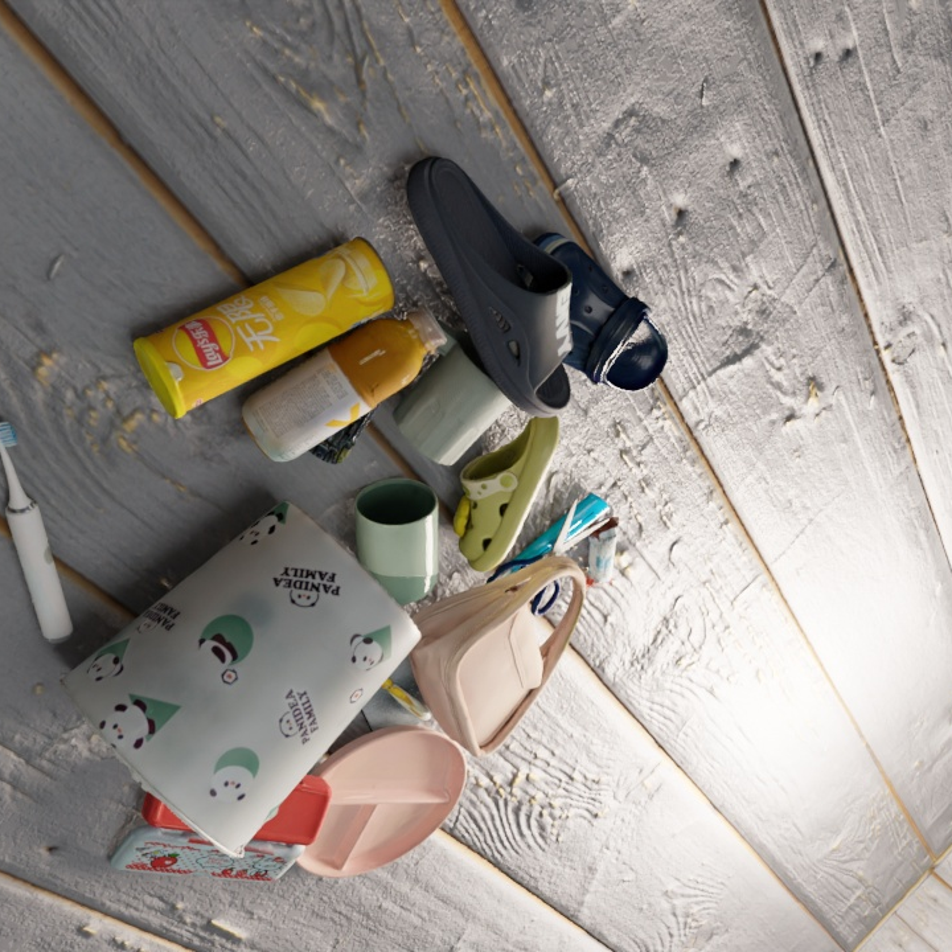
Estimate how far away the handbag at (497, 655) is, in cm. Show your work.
Edges: (409, 659), (586, 587)
Real size across the view ≈ 21.5 cm
Size in pixels = √((586 − 409)² + (659 − 587)²) = 191 px
Focal length ≈ 1210 px
Depth = focal length × real size ÷ size in pixels = 1210 × 21.5 ÷ 191 = 136.2 cm
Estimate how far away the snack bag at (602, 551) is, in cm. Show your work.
Edges: (606, 521), (599, 585)
Real size across the view ≈ 7.7 cm
Size in pixels = √((606 − 599)² + (585 − 521)²) = 64 px
Depth = focal length × real size ÷ size in pixels = 1210 × 7.7 ÷ 64 = 145.6 cm
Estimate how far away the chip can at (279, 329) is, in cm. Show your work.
Edges: (148, 383), (383, 266)
Real size across the view ≈ 22.0 cm
Size in pixels = √((383 − 148)² + (383 − 266)²) = 263 px
Depth = focal length × real size ÷ size in pixels = 1210 × 22.0 ÷ 263 = 101.2 cm
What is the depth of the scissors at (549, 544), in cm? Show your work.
Edges: (607, 501), (532, 610)
Real size across the view ≈ 15.2 cm
Size in pixels = √((607 − 532)² + (610 − 501)²) = 132 px
Depth = focal length × real size ÷ size in pixels = 1210 × 15.2 ÷ 132 = 139.3 cm
